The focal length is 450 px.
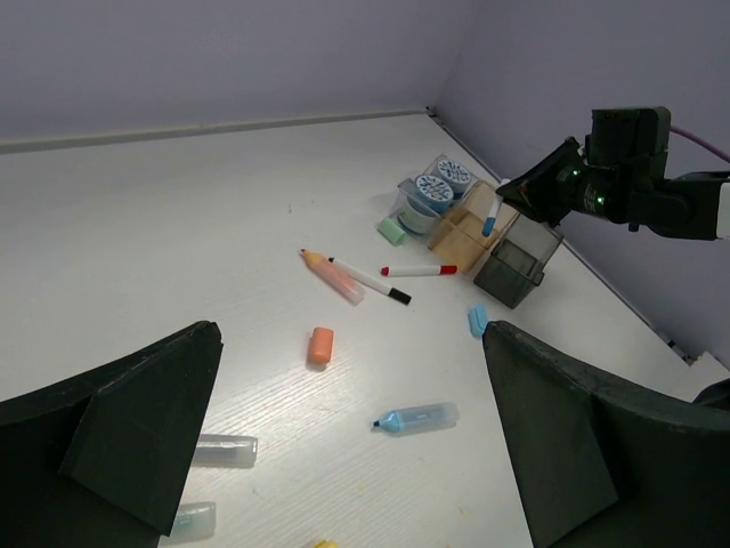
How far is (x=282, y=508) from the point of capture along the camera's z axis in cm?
38.9

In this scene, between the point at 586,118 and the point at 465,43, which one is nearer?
the point at 586,118

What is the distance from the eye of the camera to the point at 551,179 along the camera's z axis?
560mm

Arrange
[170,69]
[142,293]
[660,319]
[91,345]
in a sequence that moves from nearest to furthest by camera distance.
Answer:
[91,345] < [142,293] < [170,69] < [660,319]

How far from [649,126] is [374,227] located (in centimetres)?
36.3

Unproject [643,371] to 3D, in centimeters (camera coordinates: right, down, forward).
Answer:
(41.1, 13.5, 65.9)

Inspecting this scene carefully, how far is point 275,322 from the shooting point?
50.8cm

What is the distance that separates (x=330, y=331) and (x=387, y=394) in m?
0.094

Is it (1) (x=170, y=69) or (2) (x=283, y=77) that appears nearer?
(1) (x=170, y=69)

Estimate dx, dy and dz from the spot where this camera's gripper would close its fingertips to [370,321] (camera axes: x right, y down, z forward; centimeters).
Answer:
(0.8, 3.4, 40.4)

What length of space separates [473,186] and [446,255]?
0.424ft

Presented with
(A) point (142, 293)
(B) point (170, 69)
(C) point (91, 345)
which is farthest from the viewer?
(B) point (170, 69)

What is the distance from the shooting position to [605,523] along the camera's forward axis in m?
0.077

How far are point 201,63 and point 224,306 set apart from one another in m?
0.380

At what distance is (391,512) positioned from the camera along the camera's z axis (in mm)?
416

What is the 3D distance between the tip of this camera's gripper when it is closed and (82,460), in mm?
85

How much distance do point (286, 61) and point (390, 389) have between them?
547 millimetres

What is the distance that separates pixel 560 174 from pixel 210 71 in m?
0.517

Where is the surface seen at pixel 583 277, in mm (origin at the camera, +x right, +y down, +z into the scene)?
(371, -5, 766)

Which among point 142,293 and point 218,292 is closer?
point 142,293

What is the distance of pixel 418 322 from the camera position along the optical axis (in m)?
0.578

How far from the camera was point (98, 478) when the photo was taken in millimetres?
85

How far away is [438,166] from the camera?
70.2 cm

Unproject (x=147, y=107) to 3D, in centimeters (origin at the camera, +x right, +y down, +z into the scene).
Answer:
(-32.0, -25.1, 64.3)

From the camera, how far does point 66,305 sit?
0.441m

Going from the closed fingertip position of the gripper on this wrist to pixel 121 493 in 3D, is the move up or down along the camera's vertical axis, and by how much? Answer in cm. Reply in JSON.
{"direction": "down", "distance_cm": 2.9}

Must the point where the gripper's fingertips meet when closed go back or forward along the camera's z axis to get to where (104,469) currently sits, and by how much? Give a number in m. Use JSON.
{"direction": "back", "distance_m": 0.062}
